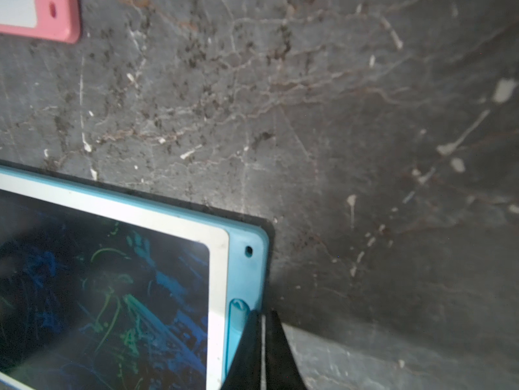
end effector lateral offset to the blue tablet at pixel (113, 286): left: 3.3 inches
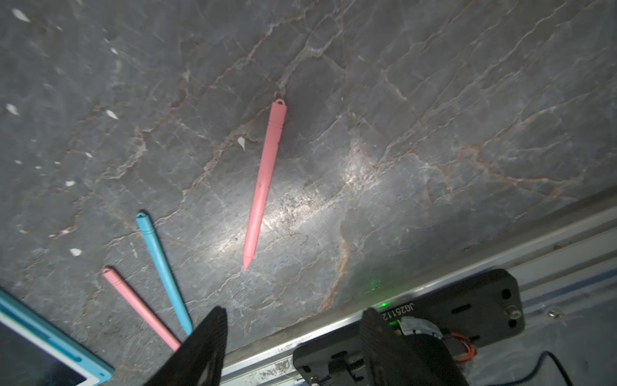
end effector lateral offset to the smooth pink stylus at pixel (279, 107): left: 0.5 inches
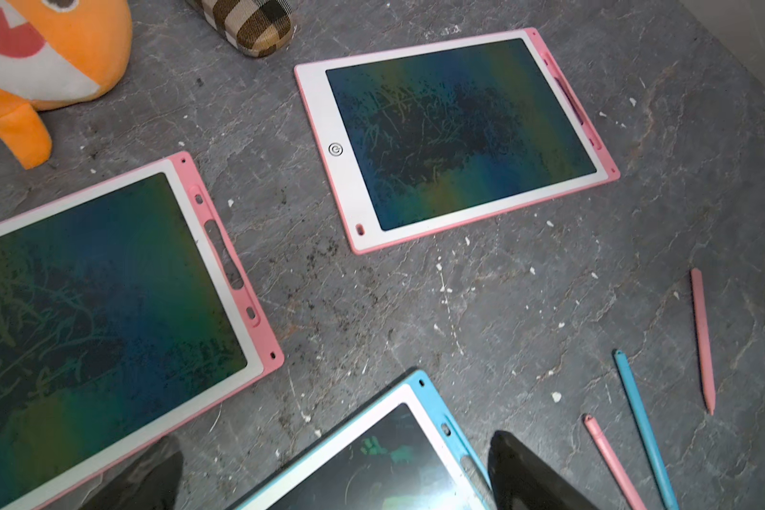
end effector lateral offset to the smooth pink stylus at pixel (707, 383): right: 12.1 inches
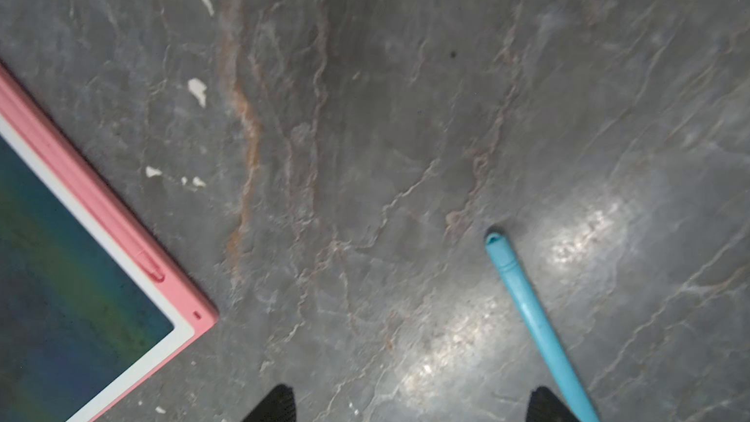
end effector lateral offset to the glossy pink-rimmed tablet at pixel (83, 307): left: 7.7 inches
